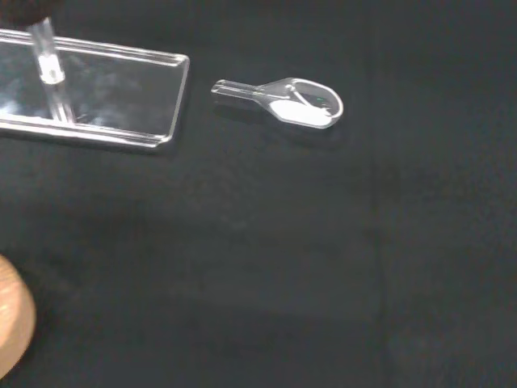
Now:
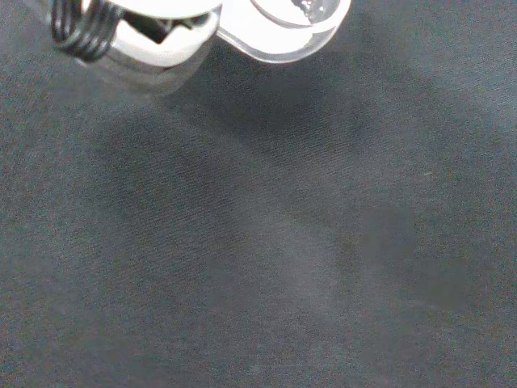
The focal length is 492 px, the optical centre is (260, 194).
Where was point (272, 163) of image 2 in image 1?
[346, 175]
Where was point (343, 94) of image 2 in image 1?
[371, 145]
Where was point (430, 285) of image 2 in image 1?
[411, 213]
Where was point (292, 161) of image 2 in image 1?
[354, 173]
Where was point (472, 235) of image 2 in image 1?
[428, 194]
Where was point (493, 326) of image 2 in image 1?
[438, 225]
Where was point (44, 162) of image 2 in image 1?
[271, 183]
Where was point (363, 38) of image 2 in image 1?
[377, 120]
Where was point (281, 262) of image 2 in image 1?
[354, 208]
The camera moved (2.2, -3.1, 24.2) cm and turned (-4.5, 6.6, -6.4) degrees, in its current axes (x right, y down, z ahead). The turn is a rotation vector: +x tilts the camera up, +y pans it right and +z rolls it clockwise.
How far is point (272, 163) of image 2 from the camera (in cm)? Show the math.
In image 1: (346, 175)
Lens distortion: small
Corrected for the turn = (346, 175) rotated by (4.5, -6.6, 6.4) degrees = (293, 143)
Disparity in x = 293 − 272 = 21 px
Pixels from centre = 293 − 260 = 33 px
Depth = (focal length × move right − pixels from centre × move ahead) ÷ disparity = (492 × 2.2 − 33 × 24.2) ÷ 21 = (1082.4 − 798.6) ÷ 21 = 283.8 ÷ 21 = 13.5 cm
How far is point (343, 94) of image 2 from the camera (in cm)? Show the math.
In image 1: (371, 145)
Lens distortion: small
Corrected for the turn = (371, 145) rotated by (4.5, -6.6, 6.4) degrees = (320, 116)
Disparity in x = 320 − 343 = -23 px
Pixels from centre = 320 − 260 = 60 px
Depth = (focal length × move right − pixels from centre × move ahead) ÷ disparity = (492 × 2.2 − 60 × 24.2) ÷ (-23) = (1082.4 − 1452) ÷ (-23) = -369.6 ÷ (-23) = 16.1 cm
